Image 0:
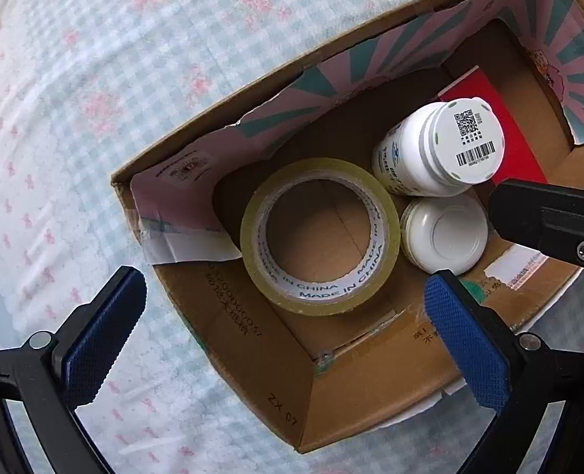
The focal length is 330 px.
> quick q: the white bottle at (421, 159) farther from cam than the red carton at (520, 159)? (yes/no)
No
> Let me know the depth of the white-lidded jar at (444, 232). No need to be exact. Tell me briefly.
Roughly 17 centimetres from the viewpoint.
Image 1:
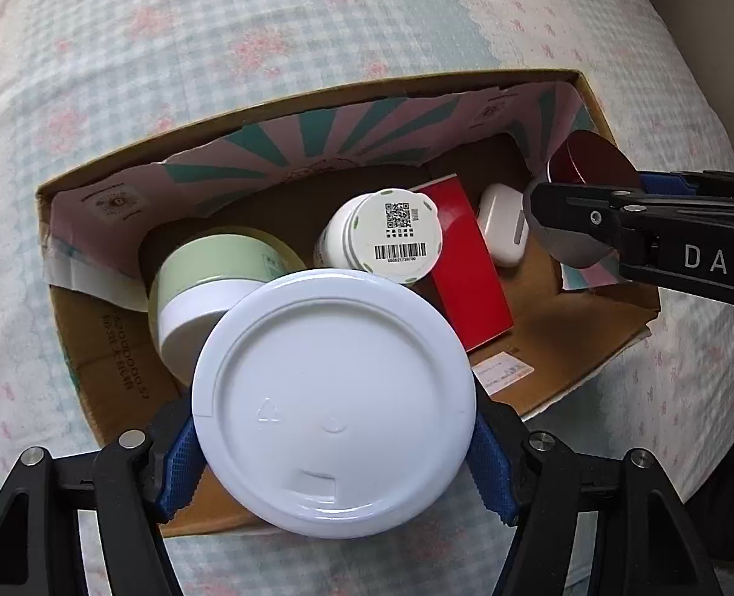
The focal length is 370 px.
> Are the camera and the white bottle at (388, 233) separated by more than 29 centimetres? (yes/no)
No
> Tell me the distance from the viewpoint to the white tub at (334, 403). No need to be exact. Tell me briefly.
Depth: 8 centimetres.
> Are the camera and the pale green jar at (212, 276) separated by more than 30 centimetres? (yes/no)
No
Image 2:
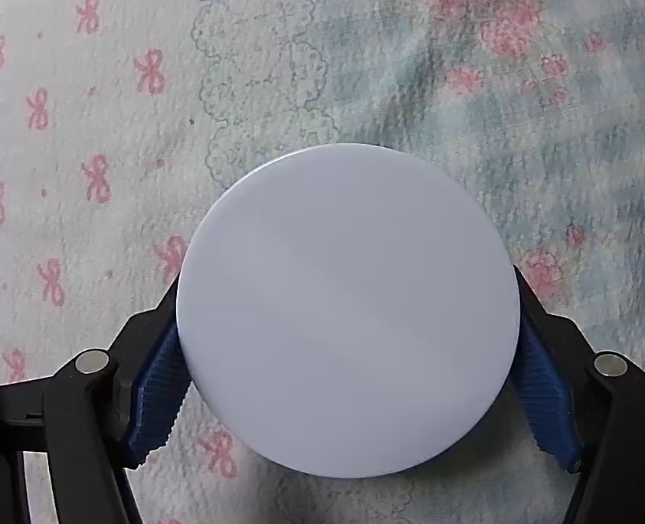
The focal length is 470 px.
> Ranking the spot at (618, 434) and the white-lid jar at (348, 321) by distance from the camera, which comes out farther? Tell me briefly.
That's the white-lid jar at (348, 321).
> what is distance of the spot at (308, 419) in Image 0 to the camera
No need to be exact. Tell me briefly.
The depth is 16 centimetres.
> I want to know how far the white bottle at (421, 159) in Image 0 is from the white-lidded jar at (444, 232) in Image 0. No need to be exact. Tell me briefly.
Around 6 centimetres.
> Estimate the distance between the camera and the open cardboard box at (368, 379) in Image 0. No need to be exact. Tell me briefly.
Roughly 17 centimetres from the viewpoint.
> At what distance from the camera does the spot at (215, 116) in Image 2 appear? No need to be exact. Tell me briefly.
Roughly 12 centimetres from the viewpoint.
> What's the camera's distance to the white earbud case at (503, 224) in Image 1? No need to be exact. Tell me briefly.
About 23 centimetres from the camera.
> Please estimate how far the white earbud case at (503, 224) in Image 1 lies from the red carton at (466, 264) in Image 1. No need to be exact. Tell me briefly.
They're about 5 centimetres apart.
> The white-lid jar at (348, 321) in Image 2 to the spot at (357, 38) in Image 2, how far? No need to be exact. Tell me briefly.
It comes to 8 centimetres.
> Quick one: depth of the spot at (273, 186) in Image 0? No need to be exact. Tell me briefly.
The spot at (273, 186) in Image 0 sits about 18 centimetres away.
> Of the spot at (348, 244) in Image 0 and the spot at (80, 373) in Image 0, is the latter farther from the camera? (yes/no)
No
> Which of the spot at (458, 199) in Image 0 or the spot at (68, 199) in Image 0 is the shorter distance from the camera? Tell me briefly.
The spot at (458, 199) in Image 0 is the nearer one.
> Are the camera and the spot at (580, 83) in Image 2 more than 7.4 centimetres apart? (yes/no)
Yes
